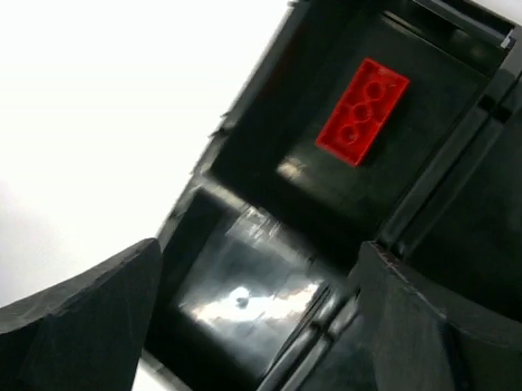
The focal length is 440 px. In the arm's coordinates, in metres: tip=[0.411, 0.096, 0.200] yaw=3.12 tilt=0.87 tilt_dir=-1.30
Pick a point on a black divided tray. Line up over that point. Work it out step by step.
Black divided tray: at (485, 182)
Going straight down, the gripper lands at: (350, 208)
Gap right in the image ≈ 0.090 m
Gap up in the image ≈ 0.020 m
Image right, in the arm's axes = (cos(yaw), sin(yaw)) = (cos(3.12), sin(3.12)) = (-1.000, 0.022)
Image up, in the arm's axes = (-sin(yaw), cos(yaw)) = (-0.022, -1.000)
Move = gap right × image right + gap up × image up = 0.090 × (-1.000, 0.022) + 0.020 × (-0.022, -1.000) = (-0.090, -0.018) m
Goal = tip + move = (0.411, 0.096) + (-0.090, -0.018) = (0.321, 0.078) m
Length of the move = √((-0.090)² + (-0.018)²) = 0.092 m
Lined up to begin with (within 0.02 m)? 0.092 ≥ 0.02, so no
